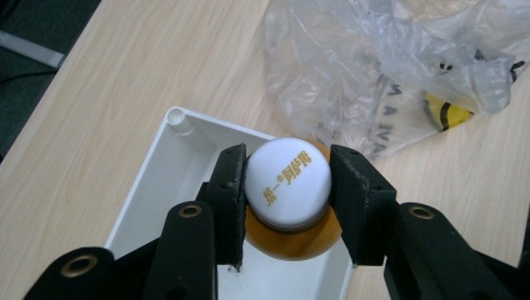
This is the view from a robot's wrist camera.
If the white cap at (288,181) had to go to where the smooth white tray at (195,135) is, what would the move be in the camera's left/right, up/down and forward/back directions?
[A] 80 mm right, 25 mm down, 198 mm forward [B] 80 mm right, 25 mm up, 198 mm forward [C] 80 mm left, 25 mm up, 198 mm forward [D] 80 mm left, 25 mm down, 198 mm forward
[C] 80 mm left, 25 mm up, 198 mm forward

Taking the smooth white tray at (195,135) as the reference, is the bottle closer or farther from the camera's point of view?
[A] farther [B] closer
[B] closer

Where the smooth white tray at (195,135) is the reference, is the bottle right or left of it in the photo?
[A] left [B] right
[B] right

